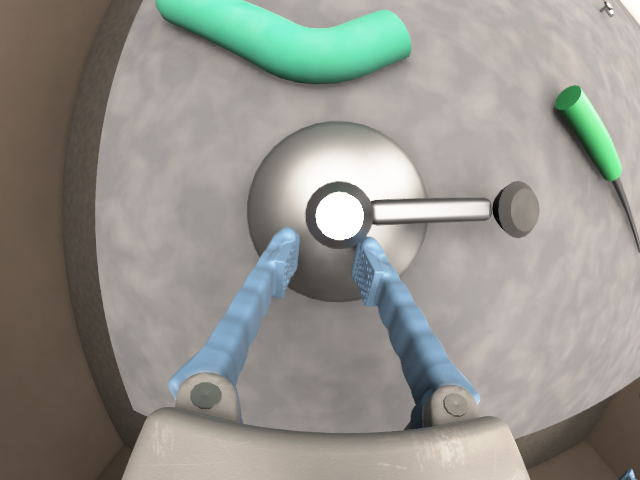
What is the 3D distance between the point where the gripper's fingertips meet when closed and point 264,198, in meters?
0.07

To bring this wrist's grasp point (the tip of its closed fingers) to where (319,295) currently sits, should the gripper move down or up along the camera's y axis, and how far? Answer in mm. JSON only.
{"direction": "down", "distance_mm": 37}

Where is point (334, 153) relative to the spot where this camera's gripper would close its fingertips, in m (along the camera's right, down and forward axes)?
(0.007, -0.077, 0.016)

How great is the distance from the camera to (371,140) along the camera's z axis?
0.636ft

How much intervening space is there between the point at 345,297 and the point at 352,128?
14.0cm

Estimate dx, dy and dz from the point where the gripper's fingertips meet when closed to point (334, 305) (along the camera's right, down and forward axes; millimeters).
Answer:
(9, 51, 59)

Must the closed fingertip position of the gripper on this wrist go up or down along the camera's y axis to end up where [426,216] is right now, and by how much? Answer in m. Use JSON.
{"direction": "up", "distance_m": 0.026}

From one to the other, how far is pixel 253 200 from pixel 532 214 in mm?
223

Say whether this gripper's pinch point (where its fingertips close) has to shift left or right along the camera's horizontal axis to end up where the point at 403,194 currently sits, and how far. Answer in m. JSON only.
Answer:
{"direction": "right", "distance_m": 0.062}

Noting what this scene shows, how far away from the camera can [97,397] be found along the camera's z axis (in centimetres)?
129.1

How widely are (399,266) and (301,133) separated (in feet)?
0.45

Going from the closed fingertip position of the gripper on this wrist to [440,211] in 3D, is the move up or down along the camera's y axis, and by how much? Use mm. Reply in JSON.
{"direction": "up", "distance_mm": 30}

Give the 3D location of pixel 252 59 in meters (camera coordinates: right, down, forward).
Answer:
(-0.061, -0.163, 0.189)

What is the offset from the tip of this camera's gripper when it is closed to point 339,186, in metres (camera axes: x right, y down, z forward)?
(0.008, -0.043, -0.021)

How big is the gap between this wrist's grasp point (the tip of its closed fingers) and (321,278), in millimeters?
39

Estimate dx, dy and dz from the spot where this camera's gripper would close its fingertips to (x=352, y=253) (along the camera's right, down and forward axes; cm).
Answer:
(2.1, 0.0, 2.1)

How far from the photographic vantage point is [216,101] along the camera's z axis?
214 millimetres

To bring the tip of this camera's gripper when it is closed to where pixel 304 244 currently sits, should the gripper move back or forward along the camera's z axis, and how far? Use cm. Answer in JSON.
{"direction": "forward", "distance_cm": 2.3}

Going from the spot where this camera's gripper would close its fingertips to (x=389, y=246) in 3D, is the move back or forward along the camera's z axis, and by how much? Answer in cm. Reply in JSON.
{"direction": "forward", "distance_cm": 2.4}

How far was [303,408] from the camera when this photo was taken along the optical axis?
0.26m
